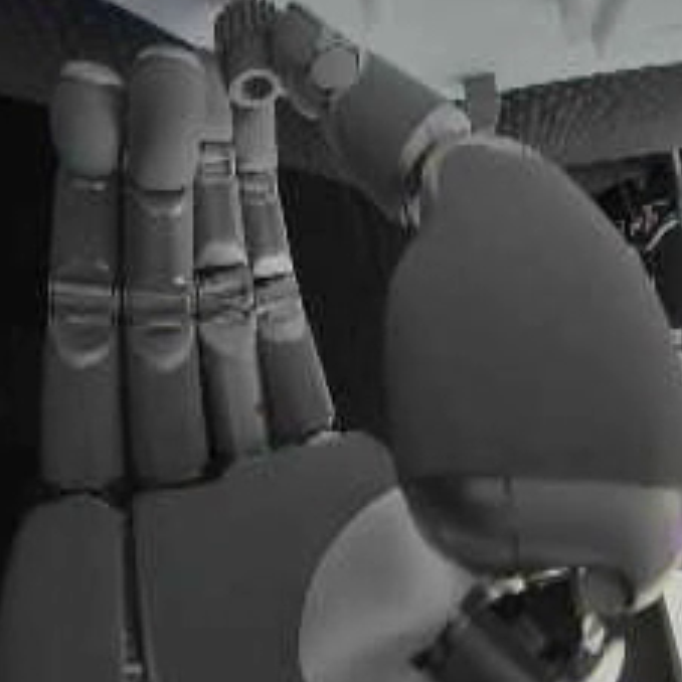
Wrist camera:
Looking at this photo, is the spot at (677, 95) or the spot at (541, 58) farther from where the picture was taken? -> The spot at (677, 95).
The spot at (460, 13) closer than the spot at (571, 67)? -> Yes.
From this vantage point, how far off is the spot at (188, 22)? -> 0.119 m.
